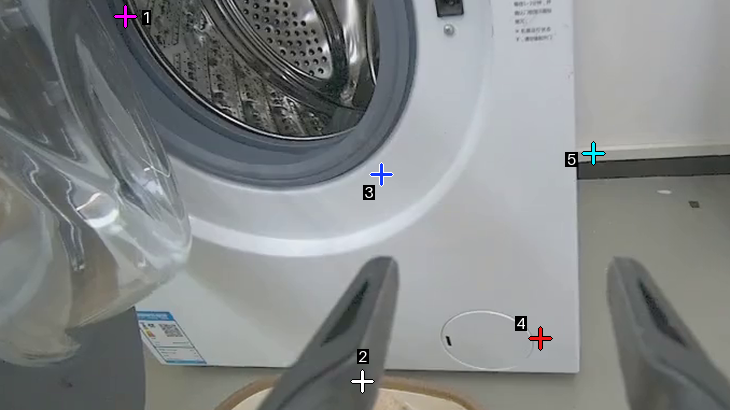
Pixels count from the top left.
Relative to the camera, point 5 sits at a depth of 95.1cm.
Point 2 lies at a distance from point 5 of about 97.0cm.
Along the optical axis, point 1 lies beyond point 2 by 52.9cm.
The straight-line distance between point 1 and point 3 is 30.8cm.
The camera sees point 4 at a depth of 59.7cm.
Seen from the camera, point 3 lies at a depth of 55.1cm.
